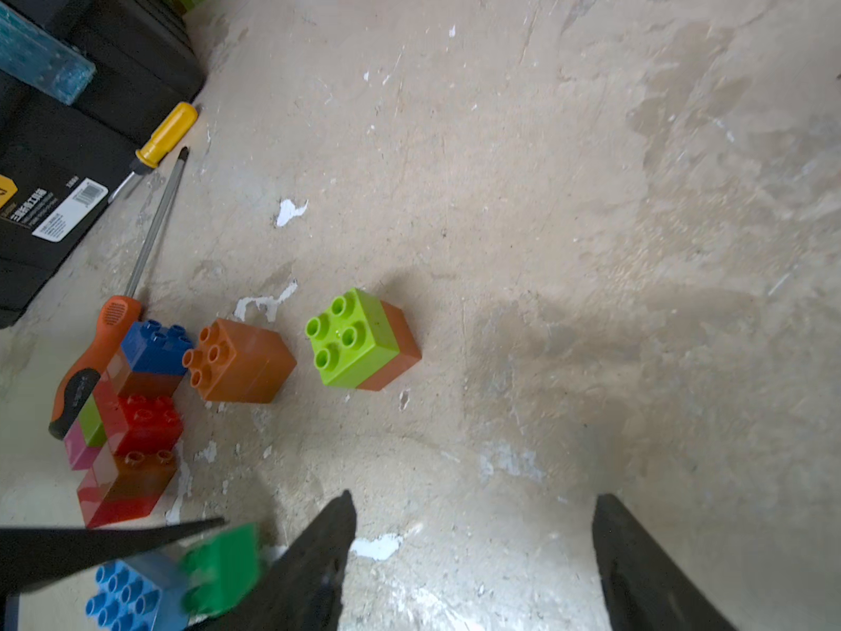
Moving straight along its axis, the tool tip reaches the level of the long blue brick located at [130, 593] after 4.9cm.
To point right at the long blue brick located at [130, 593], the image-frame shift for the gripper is down.
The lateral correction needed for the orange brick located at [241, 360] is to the left.
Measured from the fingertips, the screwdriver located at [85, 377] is 34.7cm away.
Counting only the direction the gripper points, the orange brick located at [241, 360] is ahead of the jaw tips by 9.8cm.
